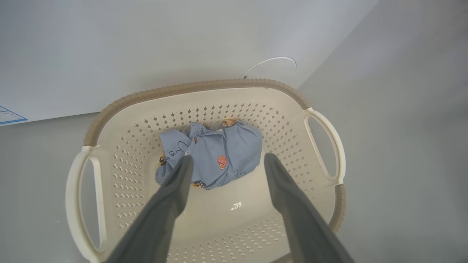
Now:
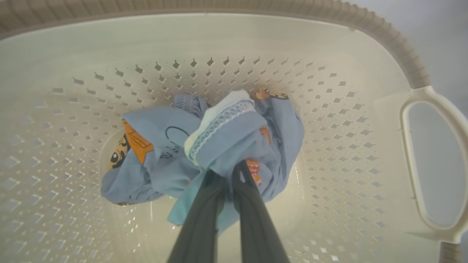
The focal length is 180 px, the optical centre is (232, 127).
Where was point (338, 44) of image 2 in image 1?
[266, 94]
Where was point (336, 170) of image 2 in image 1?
[288, 163]
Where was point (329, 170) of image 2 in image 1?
[286, 165]
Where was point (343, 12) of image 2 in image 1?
[261, 82]
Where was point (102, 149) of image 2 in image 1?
[149, 160]
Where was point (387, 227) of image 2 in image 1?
[314, 188]
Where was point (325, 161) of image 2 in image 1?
[283, 160]
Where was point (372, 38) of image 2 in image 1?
[279, 90]
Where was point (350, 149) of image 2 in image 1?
[291, 148]
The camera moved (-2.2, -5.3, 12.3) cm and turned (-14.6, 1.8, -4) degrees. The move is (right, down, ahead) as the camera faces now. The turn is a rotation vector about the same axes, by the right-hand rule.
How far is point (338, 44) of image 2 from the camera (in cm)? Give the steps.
In image 1: (266, 94)
Lens distortion: small
Corrected for the turn = (266, 94) rotated by (14.6, -1.8, 4) degrees = (267, 46)
Shift in x = 267 - 338 = -71 px
Pixels from centre = 267 - 232 = 35 px
Depth = (focal length * move right - pixels from centre * move ahead) / shift = (180 * (-2.2) - 35 * 12.3) / (-71) = (-396 - 430.5) / (-71) = -826.5 / (-71) = 11.6 cm
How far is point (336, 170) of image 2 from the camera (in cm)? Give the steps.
In image 1: (288, 163)
Lens distortion: small
Corrected for the turn = (288, 163) rotated by (14.6, -1.8, 4) degrees = (280, 120)
Shift in x = 280 - 336 = -56 px
Pixels from centre = 280 - 232 = 48 px
Depth = (focal length * move right - pixels from centre * move ahead) / shift = (180 * (-2.2) - 48 * 12.3) / (-56) = (-396 - 590.4) / (-56) = -986.4 / (-56) = 17.6 cm
